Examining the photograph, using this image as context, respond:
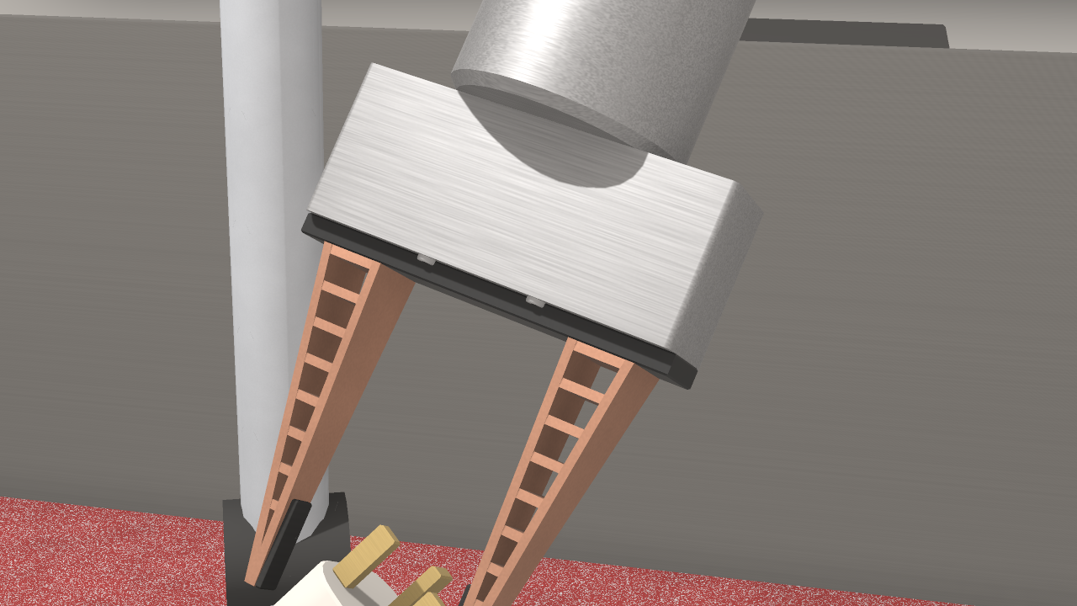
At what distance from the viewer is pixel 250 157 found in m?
0.774

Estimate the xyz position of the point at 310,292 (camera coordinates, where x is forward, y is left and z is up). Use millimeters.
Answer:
(813, 120, 6)

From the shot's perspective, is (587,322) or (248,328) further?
(248,328)

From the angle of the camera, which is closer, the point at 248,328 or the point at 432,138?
the point at 432,138

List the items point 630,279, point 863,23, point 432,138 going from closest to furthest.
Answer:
point 630,279, point 432,138, point 863,23

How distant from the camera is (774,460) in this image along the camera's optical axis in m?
1.256

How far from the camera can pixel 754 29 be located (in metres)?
2.157

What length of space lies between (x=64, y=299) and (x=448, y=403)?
361 mm

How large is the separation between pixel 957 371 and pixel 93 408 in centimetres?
75.3

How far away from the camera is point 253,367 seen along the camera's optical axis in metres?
0.824

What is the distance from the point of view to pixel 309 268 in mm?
807

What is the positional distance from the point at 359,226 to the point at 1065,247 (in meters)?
0.868

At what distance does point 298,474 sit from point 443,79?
856 millimetres

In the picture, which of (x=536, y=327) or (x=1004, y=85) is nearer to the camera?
(x=536, y=327)

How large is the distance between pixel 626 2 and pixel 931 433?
2.967ft

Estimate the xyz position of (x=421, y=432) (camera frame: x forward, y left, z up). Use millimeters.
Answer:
(1322, 101, -111)

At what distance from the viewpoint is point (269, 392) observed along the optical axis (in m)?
0.827

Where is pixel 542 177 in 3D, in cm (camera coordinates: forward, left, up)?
(39.6, -0.1, 3.2)

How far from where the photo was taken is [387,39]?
123.8 centimetres

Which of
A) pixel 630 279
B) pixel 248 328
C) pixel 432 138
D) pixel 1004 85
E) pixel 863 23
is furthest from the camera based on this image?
pixel 863 23

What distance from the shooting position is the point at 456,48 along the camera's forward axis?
1.227 meters

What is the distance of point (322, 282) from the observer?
16.43 inches

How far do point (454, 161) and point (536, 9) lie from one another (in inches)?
1.84
